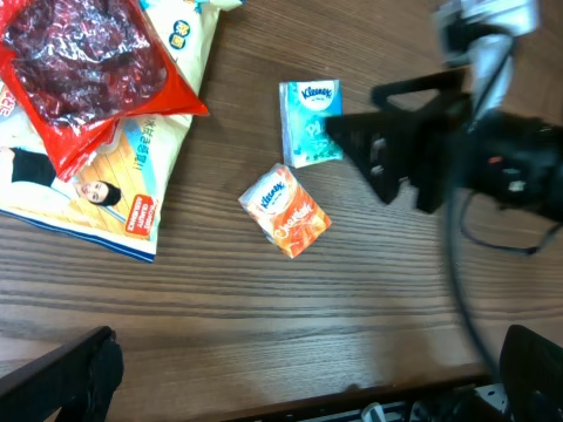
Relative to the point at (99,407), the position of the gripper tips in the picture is higher.
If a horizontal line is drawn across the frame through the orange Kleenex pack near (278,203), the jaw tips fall below it.
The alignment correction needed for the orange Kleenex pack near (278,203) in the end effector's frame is 3 centimetres left and 7 centimetres down.
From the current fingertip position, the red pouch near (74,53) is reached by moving 14 centimetres left, 6 centimetres up and 17 centimetres forward.
